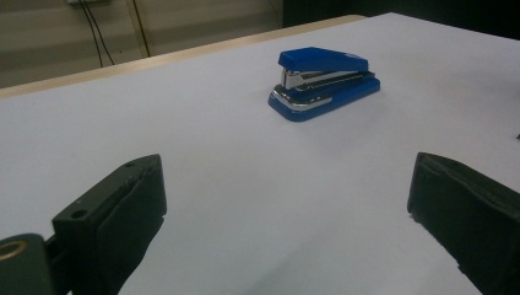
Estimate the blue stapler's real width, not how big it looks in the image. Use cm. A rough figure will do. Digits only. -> 7
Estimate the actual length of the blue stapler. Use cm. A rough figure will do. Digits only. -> 11
